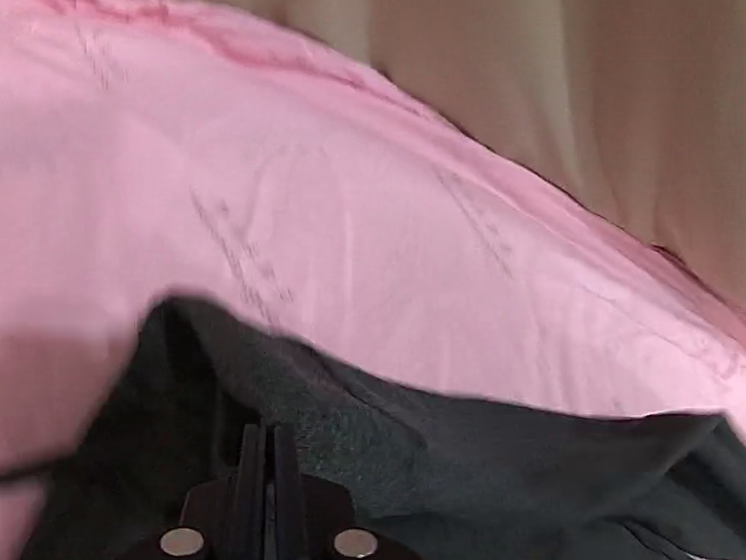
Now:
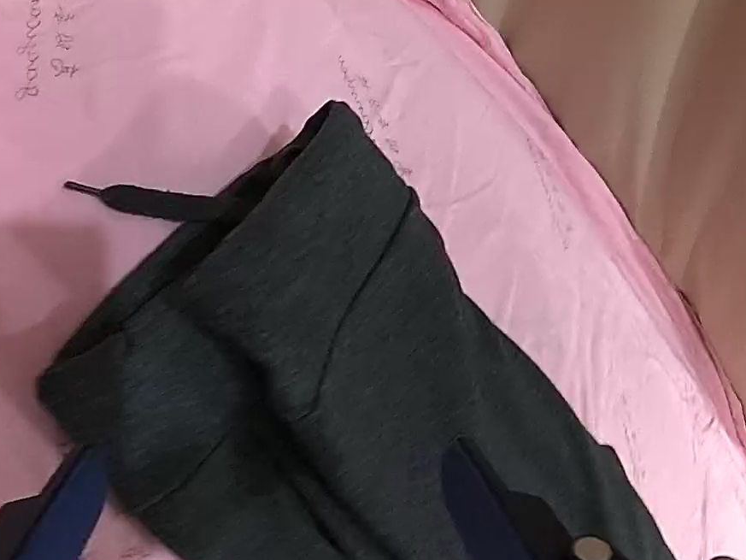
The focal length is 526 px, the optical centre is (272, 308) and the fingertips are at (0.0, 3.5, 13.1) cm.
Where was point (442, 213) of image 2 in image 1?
[337, 326]
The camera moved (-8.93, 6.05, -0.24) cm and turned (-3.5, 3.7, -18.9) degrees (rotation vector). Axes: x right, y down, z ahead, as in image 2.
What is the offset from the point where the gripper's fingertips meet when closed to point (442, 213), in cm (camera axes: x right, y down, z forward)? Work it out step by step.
In image 1: (337, 326)
Lens distortion: small
Corrected for the turn = (337, 326) rotated by (3.5, -3.7, 18.9) degrees = (299, 309)
Parallax in x = 299 − 442 = -143 px
Pixels from centre = 299 − 272 = 27 px
Depth = (focal length × move right − pixels from centre × move ahead) / parallax = (526 × (-8.93) − 27 × (-0.24)) / (-143) = (-4697.18 − (-6.48)) / (-143) = -4690.7 / (-143) = 32.8 cm
Right of the camera ≈ 11.1 cm
Down from the camera ≈ -6.2 cm
Offset = (right, down, depth) − fingertips = (11.1, -6.2, 32.8) − (0.0, 3.5, 13.1) = (11.1, -9.7, 19.7) cm
Would the fingertips close on that exact spot? no
